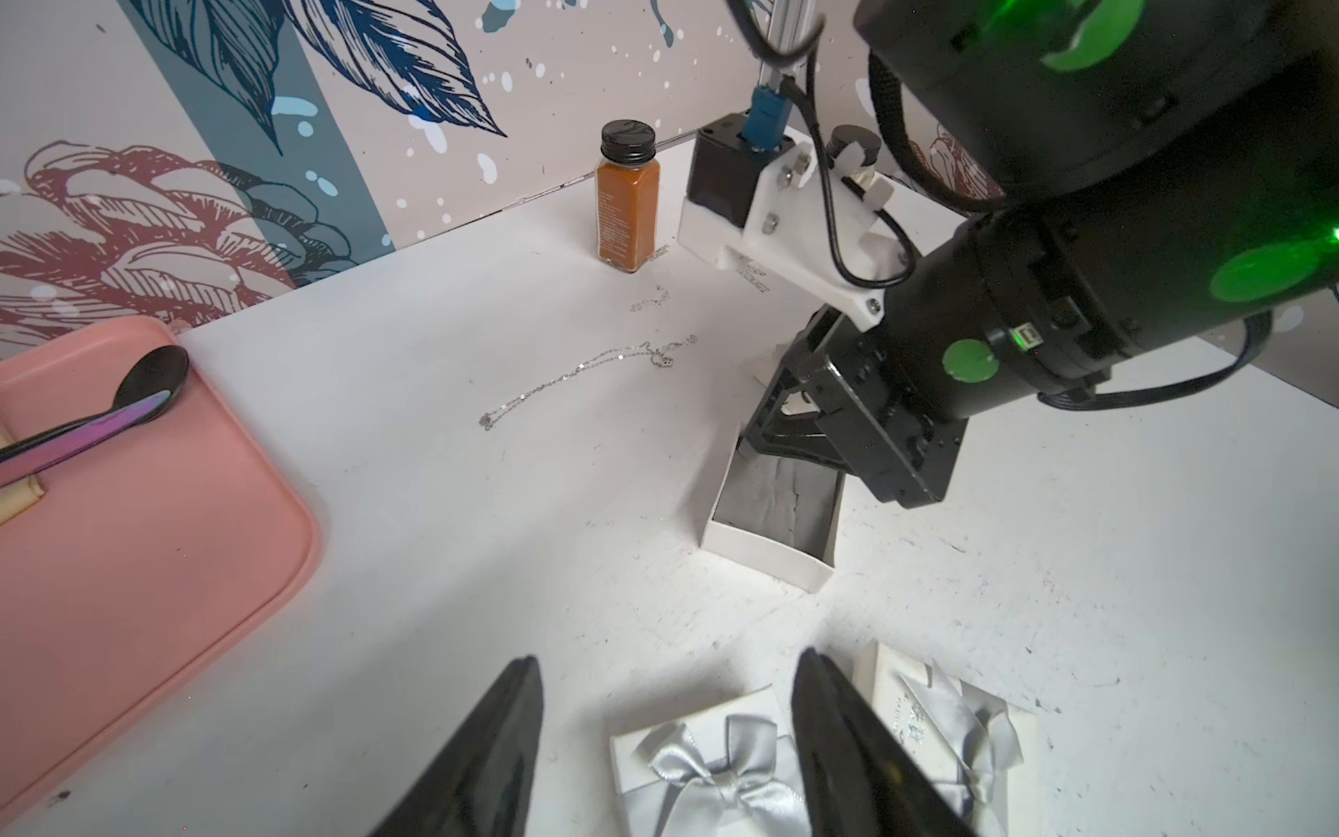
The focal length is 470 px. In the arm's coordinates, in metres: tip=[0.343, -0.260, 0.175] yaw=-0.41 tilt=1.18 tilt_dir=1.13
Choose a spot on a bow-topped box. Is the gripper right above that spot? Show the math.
Bow-topped box: pixel (707, 767)
Where the gripper would land: (641, 757)
Offset right in the picture ≈ 0.027 m
Offset up in the picture ≈ -0.002 m
Picture right, in the arm's axes = (cos(yaw), sin(yaw)) = (cos(-0.41), sin(-0.41)) = (0.917, -0.399)
Picture up, in the arm's axes = (-sin(yaw), cos(yaw)) = (0.399, 0.917)
Move = offset right * picture right + offset up * picture up = 0.027 * (0.917, -0.399) + (-0.002) * (0.399, 0.917) = (0.024, -0.013) m
Goal = tip + move = (0.343, -0.260) + (0.024, -0.013) = (0.367, -0.273) m
Length of the move = sqrt(0.024^2 + (-0.013)^2) = 0.027 m
Lined up (within 0.02 m)? 0.027 >= 0.02, so no
